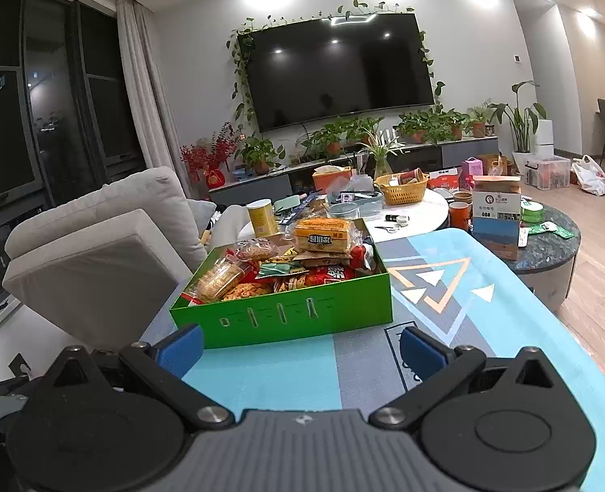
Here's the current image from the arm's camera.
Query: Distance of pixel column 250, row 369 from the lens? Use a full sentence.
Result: The estimated depth of pixel column 250, row 369 from the camera is 32.8 cm.
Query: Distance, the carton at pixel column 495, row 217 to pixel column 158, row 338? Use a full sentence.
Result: Going straight from the carton at pixel column 495, row 217 to pixel column 158, row 338 covers 81.2 cm.
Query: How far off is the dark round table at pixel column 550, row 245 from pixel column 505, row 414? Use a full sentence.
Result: The Euclidean distance from pixel column 505, row 414 to the dark round table at pixel column 550, row 245 measures 96.4 cm.
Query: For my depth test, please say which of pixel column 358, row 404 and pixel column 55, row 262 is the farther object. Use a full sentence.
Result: Of pixel column 358, row 404 and pixel column 55, row 262, the camera is farther from pixel column 55, row 262.
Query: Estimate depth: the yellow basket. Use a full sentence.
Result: The distance between the lens and the yellow basket is 98.0 cm.
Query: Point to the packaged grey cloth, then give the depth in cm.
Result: I'd need a view that shows the packaged grey cloth, and this one doesn't.
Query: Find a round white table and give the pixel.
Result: column 416, row 213
